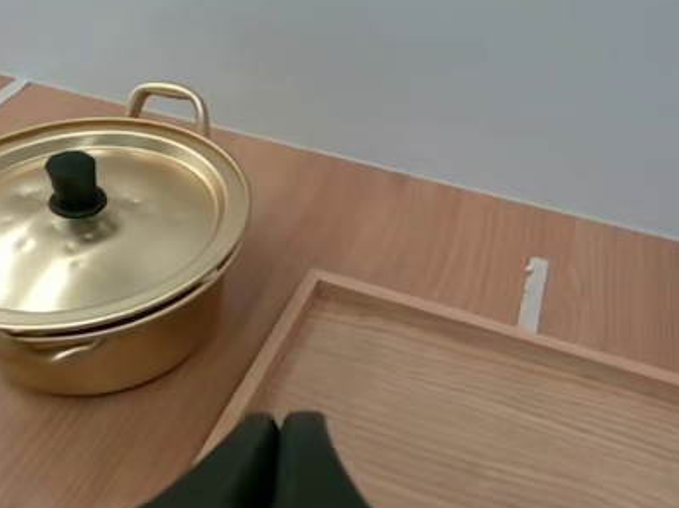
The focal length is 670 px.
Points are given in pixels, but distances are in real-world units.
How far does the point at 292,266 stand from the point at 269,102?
0.497ft

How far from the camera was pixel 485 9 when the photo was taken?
412mm

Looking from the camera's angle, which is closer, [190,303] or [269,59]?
[190,303]

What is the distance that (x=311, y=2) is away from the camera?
0.449m

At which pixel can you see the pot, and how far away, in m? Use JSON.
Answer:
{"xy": [64, 257], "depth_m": 0.315}

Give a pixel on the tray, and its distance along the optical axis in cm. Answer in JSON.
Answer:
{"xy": [545, 462], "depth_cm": 32.0}

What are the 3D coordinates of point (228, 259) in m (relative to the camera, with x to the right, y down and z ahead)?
(-0.053, 0.003, 0.325)

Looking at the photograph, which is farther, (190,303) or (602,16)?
(602,16)

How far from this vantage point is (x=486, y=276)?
429 millimetres

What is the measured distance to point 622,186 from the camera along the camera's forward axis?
0.456 metres

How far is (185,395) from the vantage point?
35.0 centimetres

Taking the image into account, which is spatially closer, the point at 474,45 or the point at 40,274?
the point at 40,274

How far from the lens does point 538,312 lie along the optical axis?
1.335ft

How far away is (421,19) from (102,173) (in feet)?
0.722

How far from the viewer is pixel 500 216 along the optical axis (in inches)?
18.75

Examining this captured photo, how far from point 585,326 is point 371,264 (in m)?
0.137

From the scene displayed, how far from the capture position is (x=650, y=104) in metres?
0.413

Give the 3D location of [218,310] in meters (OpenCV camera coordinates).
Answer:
(-0.068, 0.032, 0.378)

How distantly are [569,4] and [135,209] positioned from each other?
0.276 metres
